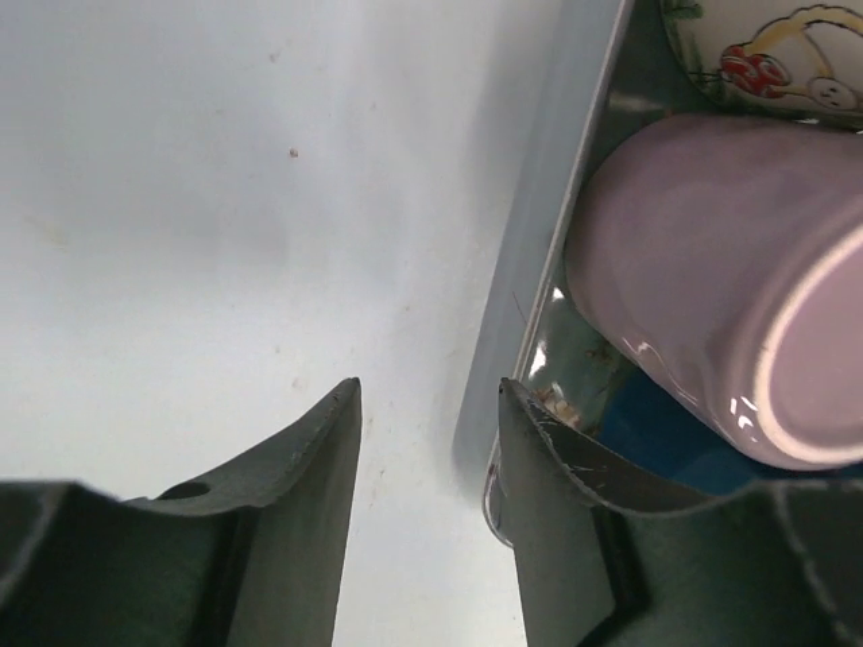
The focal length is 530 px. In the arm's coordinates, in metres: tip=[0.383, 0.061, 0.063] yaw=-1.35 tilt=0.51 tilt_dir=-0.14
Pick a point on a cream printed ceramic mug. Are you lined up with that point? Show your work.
Cream printed ceramic mug: pixel (777, 57)
Where the gripper would land: (404, 321)
Gap right in the picture ≈ 0.089 m
Gap up in the picture ≈ 0.085 m
Picture right, in the arm's axes = (cos(yaw), sin(yaw)) = (cos(-1.35), sin(-1.35)) = (0.219, -0.976)
Picture up, in the arm's axes = (-sin(yaw), cos(yaw)) = (0.976, 0.219)
Move = gap right · picture right + gap up · picture up = 0.089 · (0.219, -0.976) + 0.085 · (0.976, 0.219) = (0.102, -0.068) m
Goal = tip + move = (0.383, 0.061) + (0.102, -0.068) = (0.485, -0.007) m
Length of the move = √(0.102² + (-0.068)²) = 0.123 m
Lined up (within 0.02 m)? 0.123 ≥ 0.02, so no
